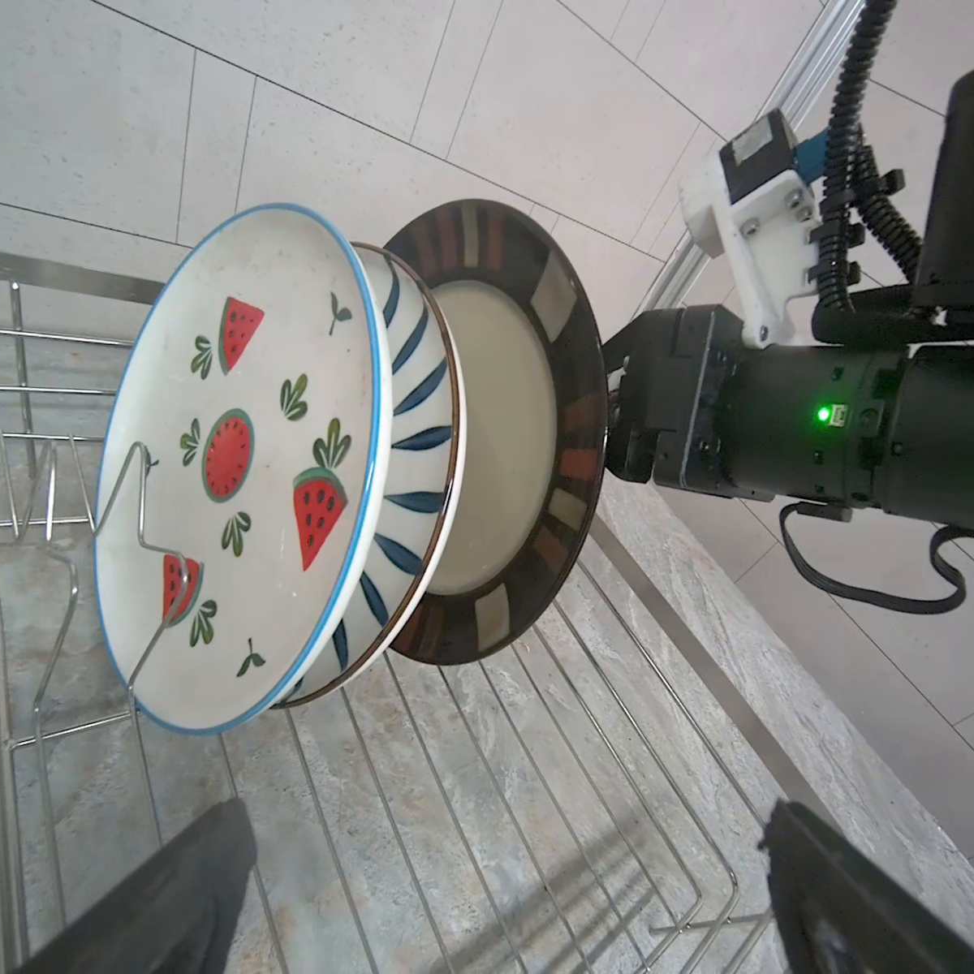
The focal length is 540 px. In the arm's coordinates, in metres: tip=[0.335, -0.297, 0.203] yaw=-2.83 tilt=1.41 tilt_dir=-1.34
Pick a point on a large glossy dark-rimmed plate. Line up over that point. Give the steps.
Large glossy dark-rimmed plate: pixel (497, 272)
Spot straight below the gripper: below the picture
Gap right in the picture ≈ -0.012 m
Gap up in the picture ≈ 0.240 m
Picture right, in the arm's axes = (cos(yaw), sin(yaw)) = (cos(-2.83), sin(-2.83)) = (-0.952, -0.307)
Picture up, in the arm's axes = (-sin(yaw), cos(yaw)) = (0.307, -0.952)
Move = gap right × picture right + gap up × picture up = -0.012 × (-0.952, -0.307) + 0.240 × (0.307, -0.952) = (0.085, -0.225) m
New position = tip + move = (0.335, -0.297) + (0.085, -0.225) = (0.420, -0.522) m
Length of the move = √(0.085² + (-0.225)²) = 0.241 m
Lined up already (within 0.02 m)? 0.241 ≥ 0.02, so no
